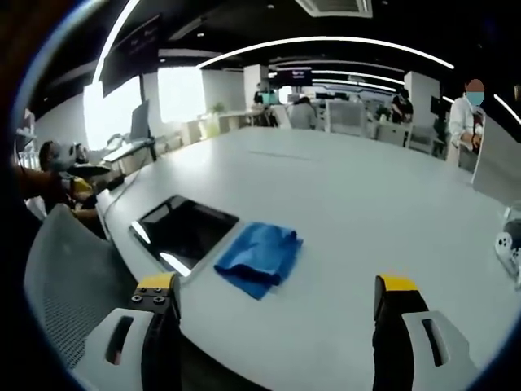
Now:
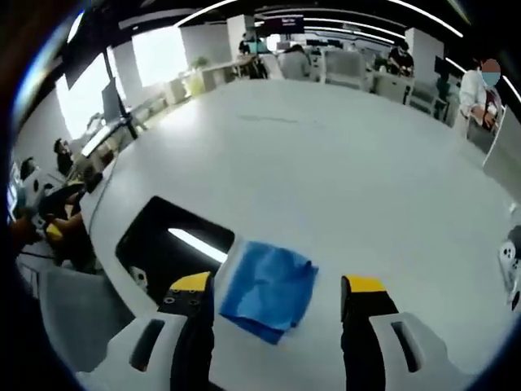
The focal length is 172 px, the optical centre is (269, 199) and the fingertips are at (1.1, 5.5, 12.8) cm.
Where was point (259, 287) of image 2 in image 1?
[253, 248]
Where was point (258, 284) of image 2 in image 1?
[252, 246]
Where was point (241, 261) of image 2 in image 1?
[241, 233]
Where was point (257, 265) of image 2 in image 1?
[253, 233]
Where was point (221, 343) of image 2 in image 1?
[209, 296]
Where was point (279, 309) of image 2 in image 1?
[267, 261]
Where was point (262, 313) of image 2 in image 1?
[252, 260]
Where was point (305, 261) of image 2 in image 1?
[291, 231]
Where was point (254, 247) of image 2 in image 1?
[252, 224]
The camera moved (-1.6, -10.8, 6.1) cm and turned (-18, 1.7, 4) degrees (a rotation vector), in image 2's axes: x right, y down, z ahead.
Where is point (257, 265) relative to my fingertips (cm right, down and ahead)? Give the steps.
Same point in image 1: (253, 233)
Lens distortion: small
Without the rotation = (253, 233) rotated by (18, -1.7, -4) degrees = (249, 180)
Parallax in y = 180 − 265 = -85 px
Pixels from centre = 180 − 199 = -19 px
Depth = (focal length × move down − pixels from centre × move ahead) ÷ parallax = (172 × (-10.8) − (-19) × 6.1) ÷ (-85) = (-1857.6 − (-115.9)) ÷ (-85) = -1741.7 ÷ (-85) = 20.5 cm
Right of the camera ≈ -1.5 cm
Down from the camera ≈ 8.2 cm
Offset = (right, down, depth) − fingertips = (-1.5, 8.2, 20.5) − (1.1, 5.5, 12.8) = (-2.6, 2.7, 7.7) cm
Is that point where the fingertips would close? no
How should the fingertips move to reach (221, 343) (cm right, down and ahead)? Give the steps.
Same point in image 1: (209, 296)
Lens distortion: too large to triangulate
Depth ≈ 14.8 cm
Right of the camera ≈ -5.8 cm
Down from the camera ≈ 17.4 cm
Offset = (right, down, depth) − fingertips = (-5.8, 17.4, 14.8) − (1.1, 5.5, 12.8) = (-6.9, 11.9, 2.0) cm
Is that point where the fingertips would close? no
